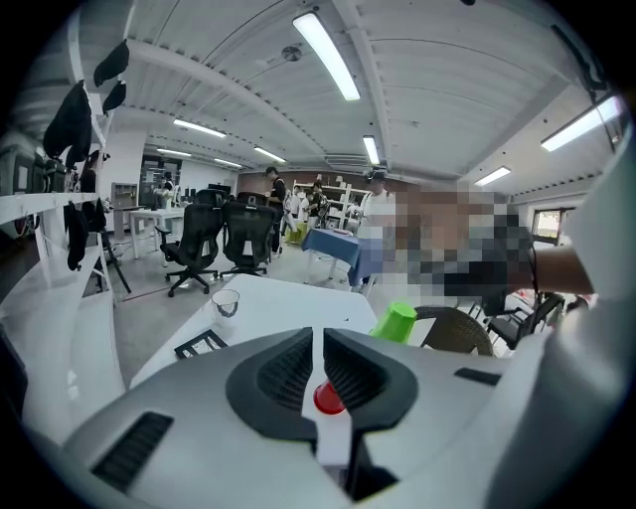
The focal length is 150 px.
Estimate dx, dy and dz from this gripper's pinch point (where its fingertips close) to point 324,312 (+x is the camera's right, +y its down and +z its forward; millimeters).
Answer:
(24, 166, 434)

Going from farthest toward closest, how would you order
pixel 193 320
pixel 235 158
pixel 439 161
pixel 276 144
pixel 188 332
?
1. pixel 235 158
2. pixel 276 144
3. pixel 439 161
4. pixel 193 320
5. pixel 188 332

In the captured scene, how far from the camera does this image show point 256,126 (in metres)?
2.873

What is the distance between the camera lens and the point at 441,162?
2.608 m

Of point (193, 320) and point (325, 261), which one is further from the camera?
point (325, 261)

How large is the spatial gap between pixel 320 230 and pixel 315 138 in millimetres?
3006

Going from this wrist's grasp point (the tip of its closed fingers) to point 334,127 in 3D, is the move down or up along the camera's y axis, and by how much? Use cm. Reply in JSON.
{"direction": "up", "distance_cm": 277.6}

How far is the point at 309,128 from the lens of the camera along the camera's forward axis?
2833mm

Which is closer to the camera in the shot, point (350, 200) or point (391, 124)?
point (391, 124)

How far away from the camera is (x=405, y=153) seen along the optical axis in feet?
9.436

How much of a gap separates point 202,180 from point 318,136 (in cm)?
464.9

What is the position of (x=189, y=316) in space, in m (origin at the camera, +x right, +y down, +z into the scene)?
(-1.147, 0.564, 1.064)

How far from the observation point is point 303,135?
119.53 inches

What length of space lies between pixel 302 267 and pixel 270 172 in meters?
1.829

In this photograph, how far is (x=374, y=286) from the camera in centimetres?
249.5

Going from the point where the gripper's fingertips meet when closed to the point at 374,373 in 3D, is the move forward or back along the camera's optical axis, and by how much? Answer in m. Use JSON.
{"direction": "back", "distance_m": 0.052}

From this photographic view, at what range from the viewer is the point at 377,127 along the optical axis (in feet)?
7.476

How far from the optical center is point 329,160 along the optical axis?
415.2 centimetres

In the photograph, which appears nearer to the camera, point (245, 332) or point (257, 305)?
point (245, 332)

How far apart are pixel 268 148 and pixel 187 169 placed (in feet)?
10.394

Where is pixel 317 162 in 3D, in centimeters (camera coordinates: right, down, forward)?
(5.0, -321.1, 475.5)

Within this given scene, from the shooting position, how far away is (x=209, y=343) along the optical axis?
300 millimetres

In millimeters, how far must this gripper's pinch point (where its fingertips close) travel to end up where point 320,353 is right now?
334

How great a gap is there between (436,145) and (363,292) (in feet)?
10.603

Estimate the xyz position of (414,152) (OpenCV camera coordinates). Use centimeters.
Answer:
(227.5, -235.3, 269.8)

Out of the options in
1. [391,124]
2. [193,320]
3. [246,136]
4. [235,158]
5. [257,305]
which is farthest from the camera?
[235,158]

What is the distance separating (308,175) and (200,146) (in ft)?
13.616
